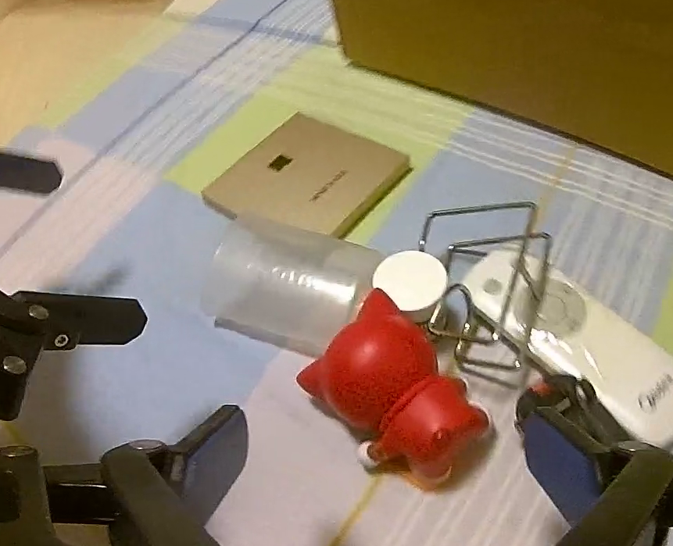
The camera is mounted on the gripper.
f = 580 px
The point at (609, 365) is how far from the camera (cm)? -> Approximately 21.5 cm
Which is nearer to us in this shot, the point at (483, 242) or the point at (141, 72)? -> The point at (483, 242)
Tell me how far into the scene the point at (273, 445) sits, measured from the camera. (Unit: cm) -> Approximately 23.9 cm
